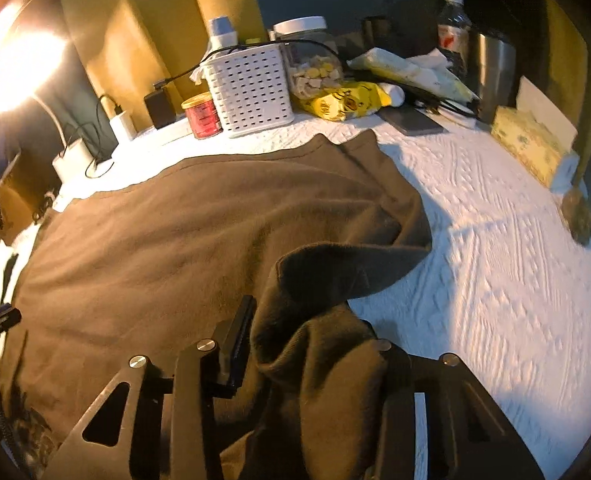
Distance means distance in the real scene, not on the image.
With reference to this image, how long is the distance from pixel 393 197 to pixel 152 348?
19.7 cm

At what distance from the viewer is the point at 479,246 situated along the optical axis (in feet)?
0.43

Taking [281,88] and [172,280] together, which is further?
[281,88]

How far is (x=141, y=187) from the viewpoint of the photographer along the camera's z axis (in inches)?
8.59

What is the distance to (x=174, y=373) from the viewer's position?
0.07 meters

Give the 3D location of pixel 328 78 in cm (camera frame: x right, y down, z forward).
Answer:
(4.3, -20.5, 24.8)

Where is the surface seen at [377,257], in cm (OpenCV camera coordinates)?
(4.3, 0.9, 11.7)

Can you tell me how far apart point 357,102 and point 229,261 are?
0.804 feet

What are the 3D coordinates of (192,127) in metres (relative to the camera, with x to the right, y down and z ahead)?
(-0.152, -0.166, 0.297)

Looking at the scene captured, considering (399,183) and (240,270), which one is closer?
(240,270)

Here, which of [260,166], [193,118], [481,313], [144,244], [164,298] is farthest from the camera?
[193,118]

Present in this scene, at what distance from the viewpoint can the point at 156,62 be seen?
249mm

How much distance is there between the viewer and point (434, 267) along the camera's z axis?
0.13 metres

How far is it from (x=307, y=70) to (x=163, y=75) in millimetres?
246

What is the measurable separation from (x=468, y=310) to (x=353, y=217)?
9.6 cm

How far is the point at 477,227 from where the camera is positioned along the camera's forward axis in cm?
14.1

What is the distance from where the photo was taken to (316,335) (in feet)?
0.30

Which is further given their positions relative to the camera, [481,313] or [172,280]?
[172,280]

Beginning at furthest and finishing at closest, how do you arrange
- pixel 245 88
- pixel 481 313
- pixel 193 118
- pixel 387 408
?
pixel 193 118, pixel 245 88, pixel 481 313, pixel 387 408

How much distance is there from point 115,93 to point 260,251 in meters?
0.42

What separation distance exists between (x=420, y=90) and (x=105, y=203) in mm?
442

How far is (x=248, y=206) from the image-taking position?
0.17 meters

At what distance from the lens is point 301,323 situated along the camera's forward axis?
0.329 ft
